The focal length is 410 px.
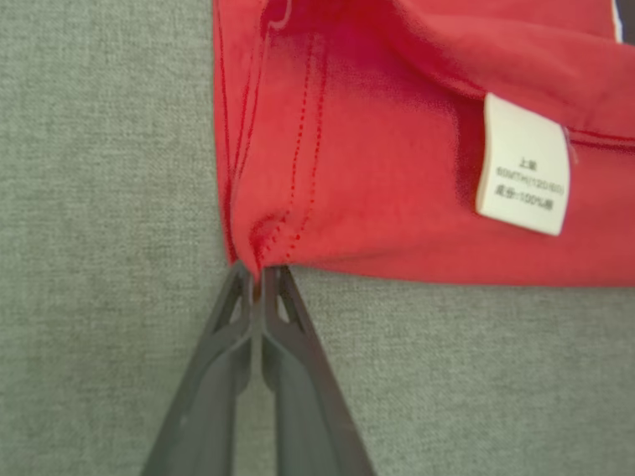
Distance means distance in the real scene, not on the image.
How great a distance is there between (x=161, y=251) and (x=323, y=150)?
0.048m

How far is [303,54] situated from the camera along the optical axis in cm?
11.0

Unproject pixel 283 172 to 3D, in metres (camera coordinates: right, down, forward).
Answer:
(-0.009, -0.017, 0.102)

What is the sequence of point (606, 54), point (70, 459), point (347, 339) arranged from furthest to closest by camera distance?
1. point (606, 54)
2. point (347, 339)
3. point (70, 459)

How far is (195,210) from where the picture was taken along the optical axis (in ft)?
0.314

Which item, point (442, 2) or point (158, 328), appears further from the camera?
point (442, 2)

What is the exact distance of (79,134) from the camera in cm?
9.1

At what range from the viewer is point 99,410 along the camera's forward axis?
81mm

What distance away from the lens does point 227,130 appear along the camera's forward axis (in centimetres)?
10.2

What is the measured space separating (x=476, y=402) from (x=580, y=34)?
108mm

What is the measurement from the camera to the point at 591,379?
0.122m

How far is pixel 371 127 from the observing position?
11.2cm

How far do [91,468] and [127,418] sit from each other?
1.2 cm

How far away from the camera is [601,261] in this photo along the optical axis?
0.131 meters

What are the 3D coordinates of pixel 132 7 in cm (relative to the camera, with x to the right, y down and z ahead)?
(-5.0, -6.4, 10.3)

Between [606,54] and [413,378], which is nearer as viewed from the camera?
[413,378]

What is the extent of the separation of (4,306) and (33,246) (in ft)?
0.047

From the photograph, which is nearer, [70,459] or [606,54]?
[70,459]

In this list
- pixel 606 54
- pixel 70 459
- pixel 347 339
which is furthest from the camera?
pixel 606 54

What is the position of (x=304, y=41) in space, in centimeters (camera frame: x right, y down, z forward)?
(-0.3, -5.3, 11.0)

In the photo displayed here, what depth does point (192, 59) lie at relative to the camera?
0.104 m

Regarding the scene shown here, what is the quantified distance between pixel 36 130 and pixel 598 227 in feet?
0.515
